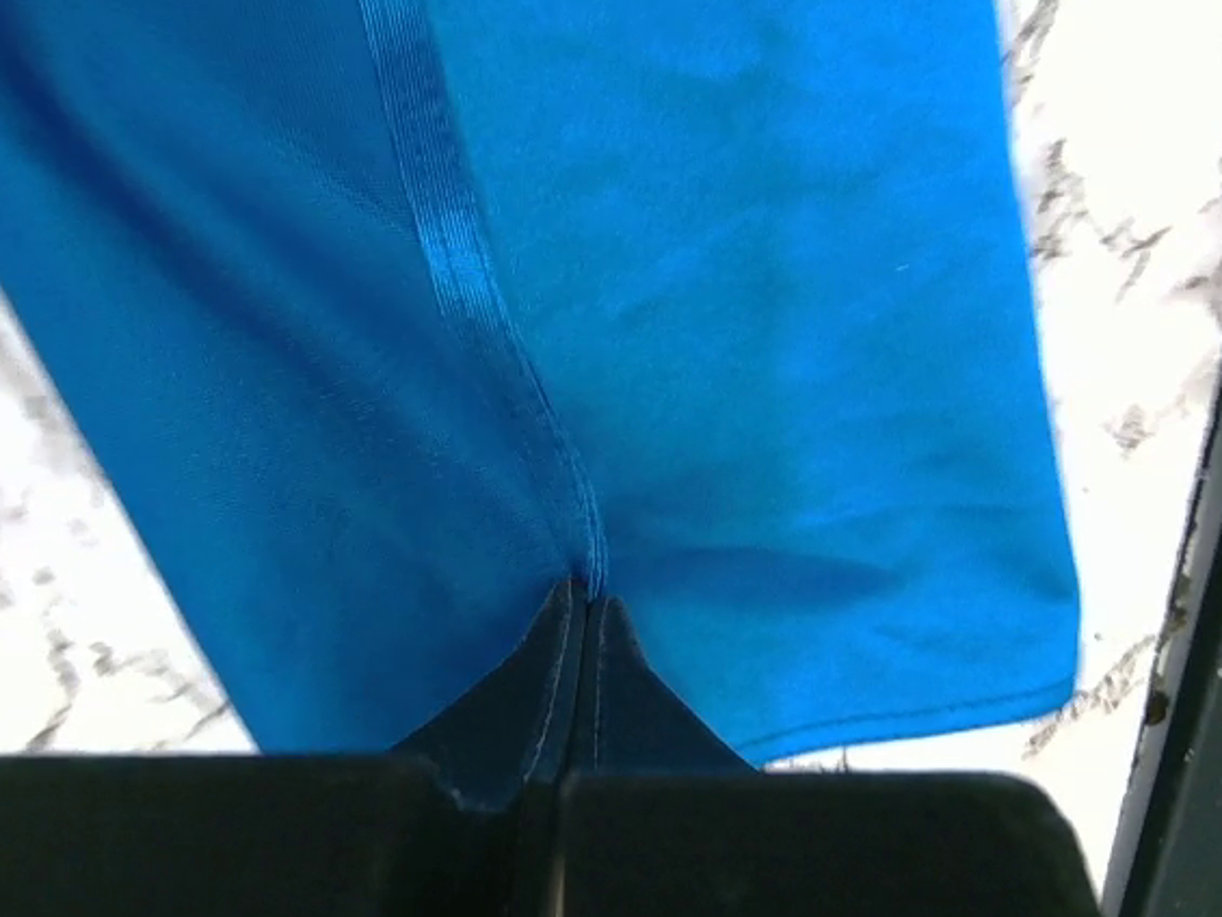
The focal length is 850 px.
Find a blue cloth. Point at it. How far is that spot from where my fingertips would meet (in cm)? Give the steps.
Where the fingertips would meet: at (592, 616), depth ≈ 14.9 cm
Blue cloth: at (645, 306), depth ≈ 15.0 cm
Forward = object depth - fingertip depth = 15.0 - 14.9 = 0.1 cm
Right of the fingertips ≈ 0.9 cm
Down from the fingertips ≈ -5.5 cm
Total distance = sqrt(forward^2 + right^2 + down^2) = sqrt(0.1^2 + 0.9^2 + (-5.5)^2) = 5.6 cm
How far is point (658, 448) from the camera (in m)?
0.16
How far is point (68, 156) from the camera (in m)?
0.13
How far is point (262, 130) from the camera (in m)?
0.13
